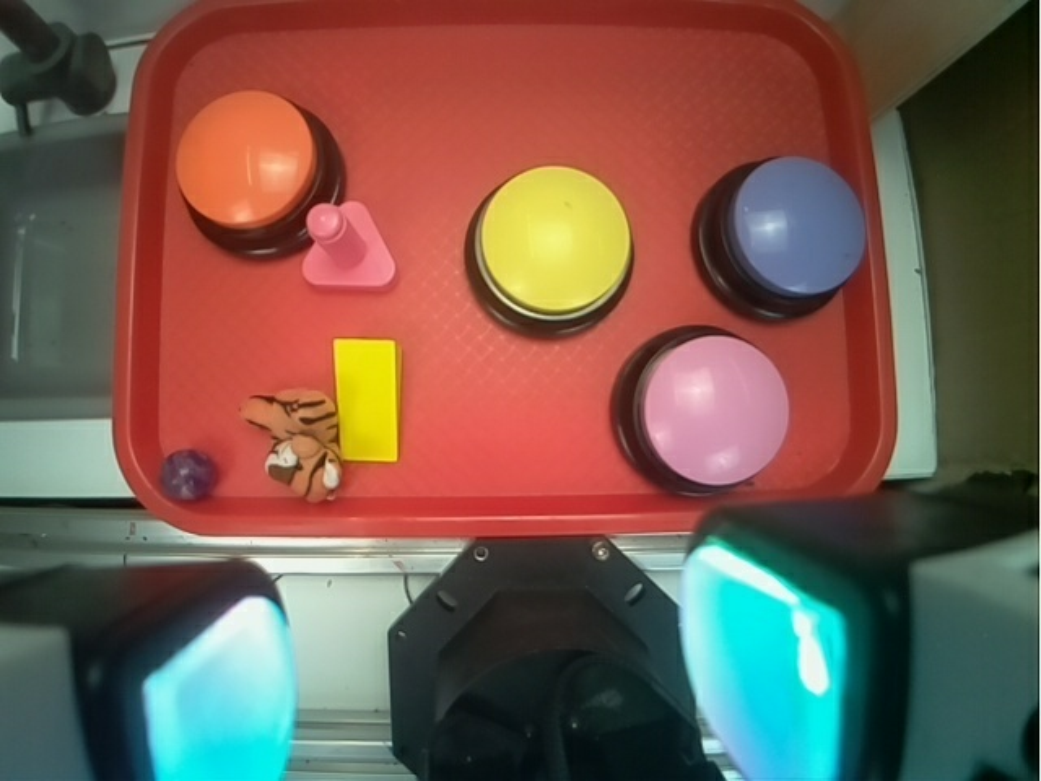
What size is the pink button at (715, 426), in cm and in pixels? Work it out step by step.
True size ≈ 7.0 cm
Opposite edges: (715, 335), (715, 485)
Apparent size = 485 - 335 = 150 px
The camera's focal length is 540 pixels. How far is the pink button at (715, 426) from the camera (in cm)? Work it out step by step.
Distance = focal length × true size / apparent size = 540 × 7.0 / 150 = 25.2 cm
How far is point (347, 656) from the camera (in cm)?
27.3
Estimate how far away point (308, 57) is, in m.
0.29
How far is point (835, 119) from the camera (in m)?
0.29
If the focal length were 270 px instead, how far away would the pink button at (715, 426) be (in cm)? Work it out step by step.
Distance = focal length × true size / apparent size = 270 × 7.0 / 150 = 12.6 cm
